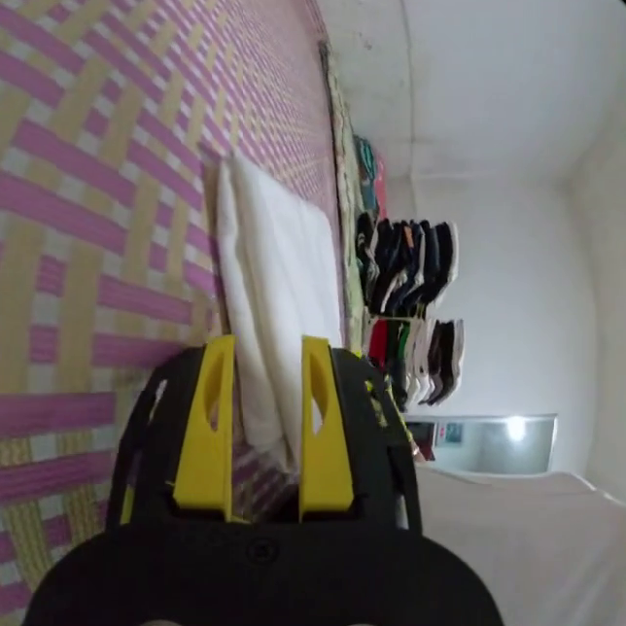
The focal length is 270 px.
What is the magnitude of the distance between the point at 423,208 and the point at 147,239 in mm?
2981

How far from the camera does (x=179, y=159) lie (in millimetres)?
163

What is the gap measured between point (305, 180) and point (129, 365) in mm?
549

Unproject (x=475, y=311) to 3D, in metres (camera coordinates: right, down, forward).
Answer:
(1.539, -0.037, 2.367)

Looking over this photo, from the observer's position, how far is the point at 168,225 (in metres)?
0.155

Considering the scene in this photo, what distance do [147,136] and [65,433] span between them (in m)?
0.173

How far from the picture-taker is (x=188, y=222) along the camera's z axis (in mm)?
174

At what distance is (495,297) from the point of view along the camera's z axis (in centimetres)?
234.3

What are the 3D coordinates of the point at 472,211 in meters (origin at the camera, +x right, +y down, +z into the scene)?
(1.674, -1.061, 2.519)

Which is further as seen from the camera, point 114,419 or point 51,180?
point 114,419

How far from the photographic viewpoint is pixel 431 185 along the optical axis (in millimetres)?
2657

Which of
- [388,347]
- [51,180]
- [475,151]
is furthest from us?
[475,151]

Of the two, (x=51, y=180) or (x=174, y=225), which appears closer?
(x=51, y=180)

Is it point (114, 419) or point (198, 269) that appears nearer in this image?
point (114, 419)

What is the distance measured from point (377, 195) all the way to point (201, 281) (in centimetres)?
247.6

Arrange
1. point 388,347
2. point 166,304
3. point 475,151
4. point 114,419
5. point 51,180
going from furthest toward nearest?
1. point 475,151
2. point 388,347
3. point 166,304
4. point 114,419
5. point 51,180

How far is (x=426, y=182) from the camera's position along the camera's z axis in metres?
2.674

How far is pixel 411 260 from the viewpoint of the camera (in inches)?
47.36

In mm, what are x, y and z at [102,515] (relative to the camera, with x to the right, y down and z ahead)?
(-102, 100, 85)

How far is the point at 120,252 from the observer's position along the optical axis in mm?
118

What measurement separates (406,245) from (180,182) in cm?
118.3

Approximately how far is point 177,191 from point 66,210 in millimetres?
86

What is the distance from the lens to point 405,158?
97.02 inches
